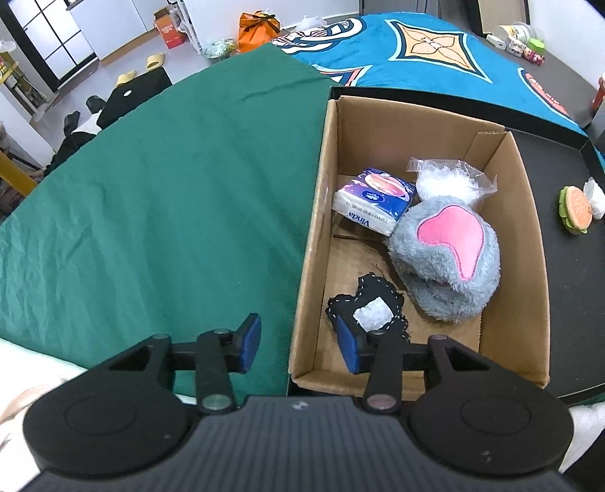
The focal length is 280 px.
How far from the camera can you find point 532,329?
116 millimetres

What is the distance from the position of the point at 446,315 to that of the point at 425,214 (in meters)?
0.066

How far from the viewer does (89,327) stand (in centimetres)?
24.3

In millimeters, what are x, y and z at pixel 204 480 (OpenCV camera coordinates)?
(-17, 40, 35)

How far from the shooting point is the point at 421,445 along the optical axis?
44mm

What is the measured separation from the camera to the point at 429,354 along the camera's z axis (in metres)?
0.084

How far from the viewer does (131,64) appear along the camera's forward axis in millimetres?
1341

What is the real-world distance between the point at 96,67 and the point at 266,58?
2383 millimetres

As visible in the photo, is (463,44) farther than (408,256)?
Yes

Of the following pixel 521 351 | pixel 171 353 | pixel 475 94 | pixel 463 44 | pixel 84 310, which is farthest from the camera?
pixel 463 44

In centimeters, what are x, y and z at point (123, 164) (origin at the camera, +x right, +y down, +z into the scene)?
(-25.0, -12.4, 33.0)

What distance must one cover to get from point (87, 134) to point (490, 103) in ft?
4.006

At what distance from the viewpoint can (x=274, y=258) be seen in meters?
0.242

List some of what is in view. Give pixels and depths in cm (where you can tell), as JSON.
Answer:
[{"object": "green cloth", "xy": [170, 181], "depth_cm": 30.0}, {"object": "soft burger toy", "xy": [576, 212]}]

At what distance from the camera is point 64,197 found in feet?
1.094

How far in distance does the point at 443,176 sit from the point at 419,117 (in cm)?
4.6

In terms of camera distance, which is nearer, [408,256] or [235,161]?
[408,256]

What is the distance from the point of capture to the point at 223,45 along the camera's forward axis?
906 millimetres
